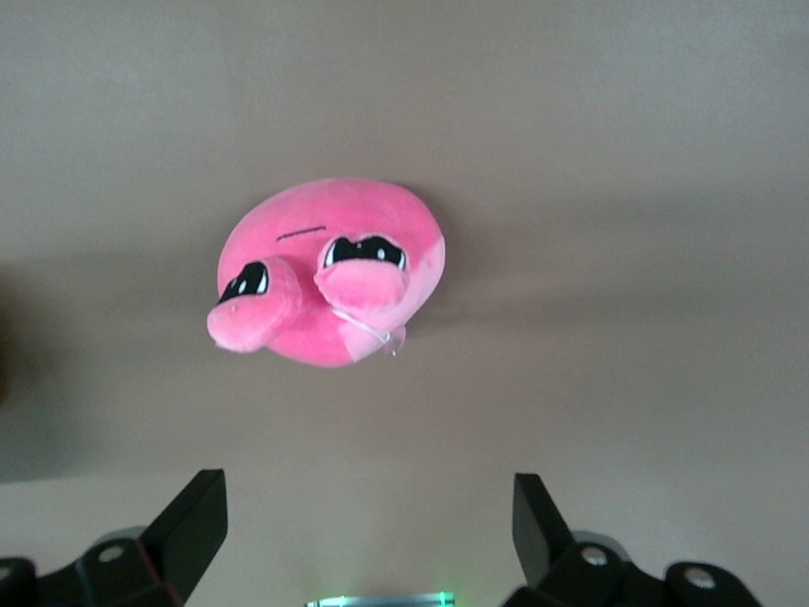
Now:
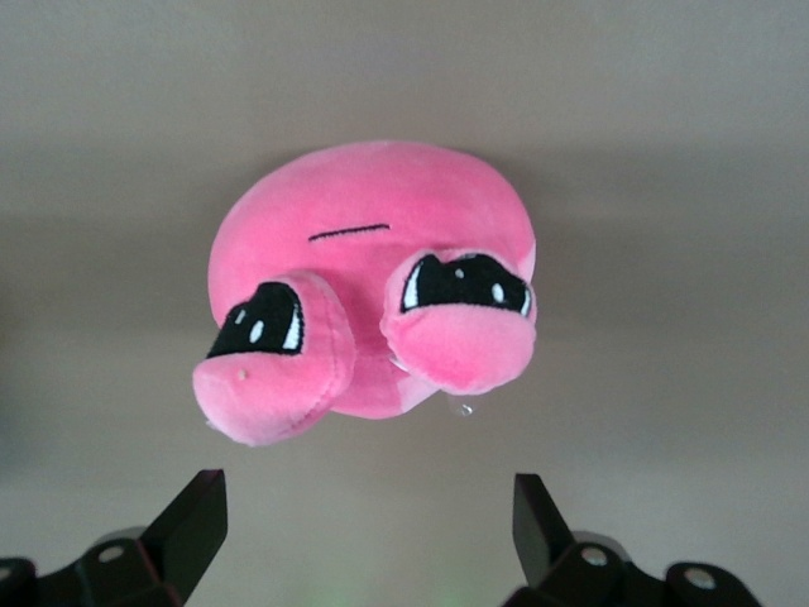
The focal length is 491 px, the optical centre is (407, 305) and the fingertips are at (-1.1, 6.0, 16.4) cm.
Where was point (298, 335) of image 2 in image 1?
[265, 285]
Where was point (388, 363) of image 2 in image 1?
[330, 313]
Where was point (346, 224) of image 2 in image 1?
[299, 228]
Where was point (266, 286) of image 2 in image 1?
[248, 265]
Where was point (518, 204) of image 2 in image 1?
[427, 213]
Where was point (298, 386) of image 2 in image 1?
[265, 310]
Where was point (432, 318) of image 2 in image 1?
[339, 268]
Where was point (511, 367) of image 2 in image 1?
[388, 294]
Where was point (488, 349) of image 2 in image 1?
[371, 282]
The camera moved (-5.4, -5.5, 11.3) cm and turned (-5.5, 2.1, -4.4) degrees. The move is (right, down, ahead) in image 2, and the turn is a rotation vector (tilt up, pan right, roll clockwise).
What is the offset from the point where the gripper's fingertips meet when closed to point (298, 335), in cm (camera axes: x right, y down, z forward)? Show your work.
Same point in image 1: (265, 285)
Lens distortion: small
Corrected for the turn = (265, 285) rotated by (5.5, -2.1, 4.4) degrees = (248, 225)
Shift in y = 225 - 335 = -110 px
Pixels from centre = 225 - 305 = -80 px
Depth = (focal length × move down - pixels from centre × move ahead) / shift = (491 × (-5.5) - (-80) × 11.3) / (-110) = (-2700.5 - (-904)) / (-110) = -1796.5 / (-110) = 16.3 cm
Right of the camera = (x - centre x) × depth / focal length = (298 - 407) × 16.3 / 491 = -3.6 cm
Down from the camera = (y - centre y) × depth / focal length = (335 - 305) × 16.3 / 491 = 1.0 cm
From the fingertips = (right, down, depth) - fingertips = (-3.6, 1.0, 16.3) - (-1.1, 6.0, 16.4) = (-2.5, -5.0, -0.1) cm
Between the fingers? no
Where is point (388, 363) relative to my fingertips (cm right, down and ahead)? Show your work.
Same point in image 1: (330, 313)
Lens distortion: small
Corrected for the turn = (330, 313) rotated by (5.5, -2.1, 4.4) degrees = (313, 259)
Shift in y = 259 - 363 = -104 px
Pixels from centre = 259 - 305 = -46 px
Depth = (focal length × move down - pixels from centre × move ahead) / shift = (491 × (-5.5) - (-46) × 11.3) / (-104) = (-2700.5 - (-519.8)) / (-104) = -2180.7 / (-104) = 21.0 cm
Right of the camera = (x - centre x) × depth / focal length = (388 - 407) × 21.0 / 491 = -0.8 cm
Down from the camera = (y - centre y) × depth / focal length = (363 - 305) × 21.0 / 491 = 2.5 cm
From the fingertips = (right, down, depth) - fingertips = (-0.8, 2.5, 21.0) - (-1.1, 6.0, 16.4) = (0.3, -3.5, 4.6) cm
Between the fingers? no
